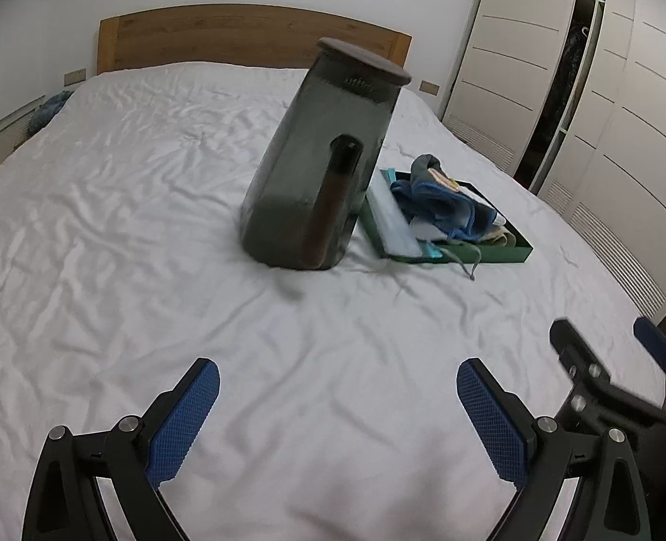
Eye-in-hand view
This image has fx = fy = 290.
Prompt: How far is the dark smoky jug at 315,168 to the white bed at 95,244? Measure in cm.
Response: approximately 26.8 cm

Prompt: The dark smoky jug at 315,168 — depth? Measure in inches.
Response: approximately 9.4 in

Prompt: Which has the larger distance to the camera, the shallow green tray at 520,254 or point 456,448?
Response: the shallow green tray at 520,254

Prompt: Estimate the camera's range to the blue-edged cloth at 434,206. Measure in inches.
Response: approximately 14.5 in

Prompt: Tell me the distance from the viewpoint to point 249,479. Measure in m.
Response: approximately 0.148 m

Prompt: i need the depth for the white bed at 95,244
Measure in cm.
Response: approximately 26.1 cm

